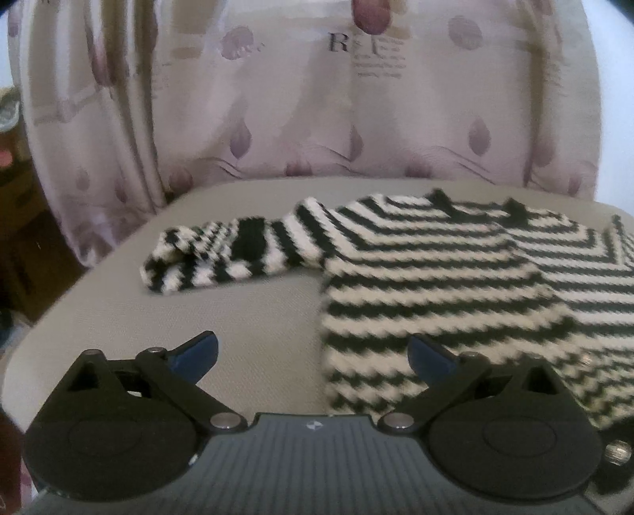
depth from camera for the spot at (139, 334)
About 250 mm
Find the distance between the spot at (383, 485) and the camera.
About 42 mm
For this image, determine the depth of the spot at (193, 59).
About 471 mm
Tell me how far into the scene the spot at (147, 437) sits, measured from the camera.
About 49 mm
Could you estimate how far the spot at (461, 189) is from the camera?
About 519 mm
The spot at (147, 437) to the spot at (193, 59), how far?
About 659 mm
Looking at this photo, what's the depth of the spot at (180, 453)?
About 48 mm
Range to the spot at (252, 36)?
About 474 mm
